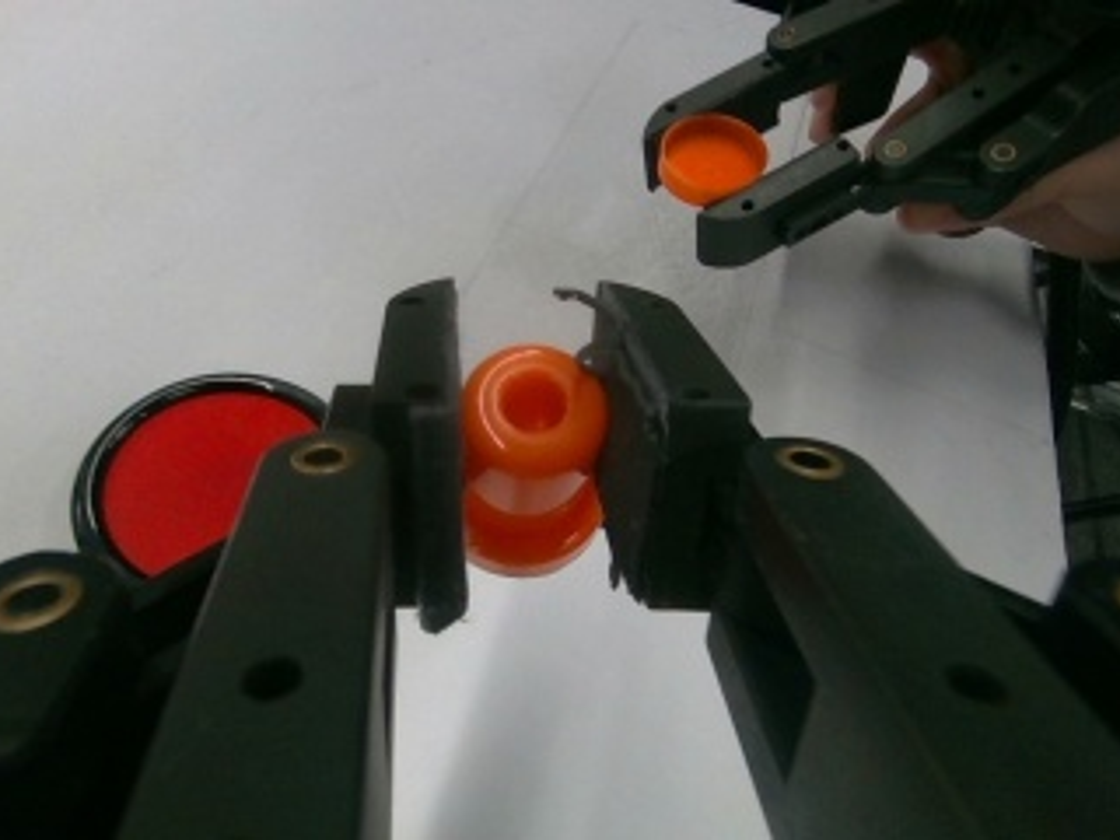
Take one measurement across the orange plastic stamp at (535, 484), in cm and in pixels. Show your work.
True size ≈ 3.0 cm
Opposite edges: (535, 348), (535, 572)
Size in pixels = 572 - 348 = 224 px
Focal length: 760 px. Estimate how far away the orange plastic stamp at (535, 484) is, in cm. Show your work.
Distance = focal length * true size / size in pixels = 760 * 3.0 / 224 = 10.2 cm
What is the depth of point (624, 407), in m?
0.089
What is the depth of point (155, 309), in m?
0.227
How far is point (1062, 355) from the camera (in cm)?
28.6
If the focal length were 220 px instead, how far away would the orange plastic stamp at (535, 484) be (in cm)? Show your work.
Distance = focal length * true size / size in pixels = 220 * 3.0 / 224 = 2.9 cm
